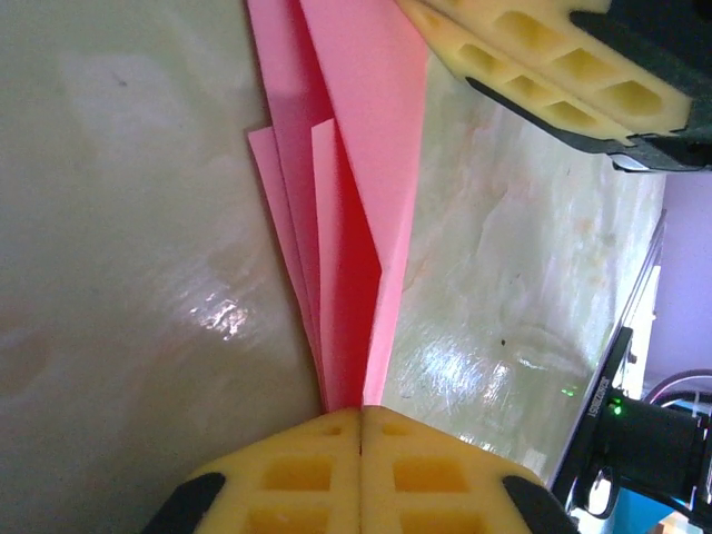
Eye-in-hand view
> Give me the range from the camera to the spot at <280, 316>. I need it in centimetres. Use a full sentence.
The camera sees the spot at <280, 316> at a depth of 7.8 cm.
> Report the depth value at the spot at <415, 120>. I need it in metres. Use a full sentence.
The estimated depth of the spot at <415, 120> from the camera is 0.097 m.
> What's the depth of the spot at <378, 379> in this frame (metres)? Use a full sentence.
The distance from the camera to the spot at <378, 379> is 0.098 m.
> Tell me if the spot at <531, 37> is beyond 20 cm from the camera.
no
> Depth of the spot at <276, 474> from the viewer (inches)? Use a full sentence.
From where the picture was taken, the spot at <276, 474> is about 2.8 in away.
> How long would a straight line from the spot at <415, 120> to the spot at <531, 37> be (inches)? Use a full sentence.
The estimated distance from the spot at <531, 37> to the spot at <415, 120> is 1.1 in.
